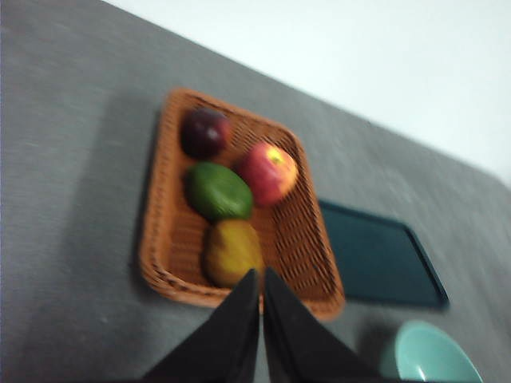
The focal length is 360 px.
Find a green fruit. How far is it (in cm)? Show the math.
Position in the image: (219, 195)
Edge pixels: (186, 191), (251, 191)
Apparent span = 251 - 186 = 65 px
True span ≈ 6.8 cm
Depth = focal length × true span / apparent span = 360 × 6.8 / 65 = 37.7 cm
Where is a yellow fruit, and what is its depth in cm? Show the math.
Position in the image: (233, 251)
Edge pixels: (205, 258), (259, 247)
Apparent span = √((259 - 205)² + (258 - 247)²) = 55 px
True span ≈ 5.2 cm
Depth = focal length × true span / apparent span = 360 × 5.2 / 55 = 34.0 cm
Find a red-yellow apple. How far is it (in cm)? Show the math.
Position in the image: (267, 167)
Edge pixels: (253, 146), (283, 196)
Apparent span = √((283 - 253)² + (196 - 146)²) = 58 px
True span ≈ 6.9 cm
Depth = focal length × true span / apparent span = 360 × 6.9 / 58 = 42.8 cm
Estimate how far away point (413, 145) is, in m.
0.926
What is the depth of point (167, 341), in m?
0.304
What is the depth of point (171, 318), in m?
0.318
